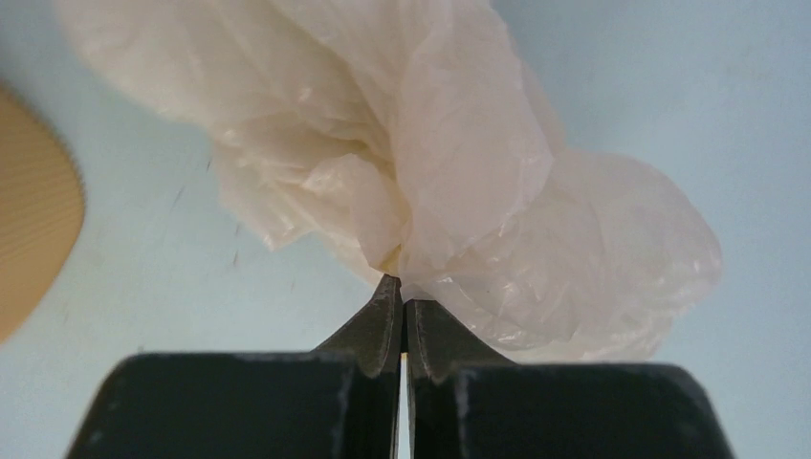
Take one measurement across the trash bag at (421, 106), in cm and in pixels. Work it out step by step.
Physical size: about 16.4 cm
Opposite edges: (290, 242), (504, 22)
Apparent size = sqrt((504 - 290)^2 + (242 - 22)^2) = 307 px
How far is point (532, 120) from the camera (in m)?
0.202
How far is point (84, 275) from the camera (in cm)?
25.8
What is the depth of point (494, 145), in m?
0.174
